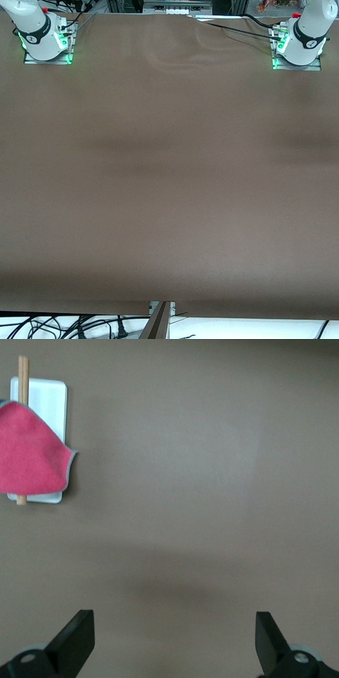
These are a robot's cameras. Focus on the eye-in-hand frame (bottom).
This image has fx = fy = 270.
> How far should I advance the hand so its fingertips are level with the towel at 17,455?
Roughly 28.8 centimeters
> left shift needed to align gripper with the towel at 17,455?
Yes
